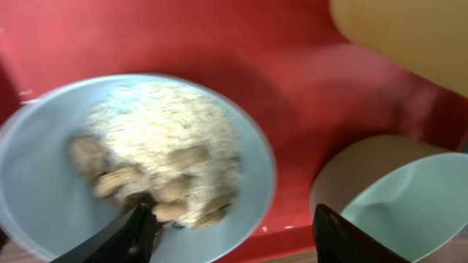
* **the bowl at (54, 215) horizontal offset from tool tip:** 0.09 m to the left
* **the bowl at (54, 215) depth (from camera):** 0.11 m
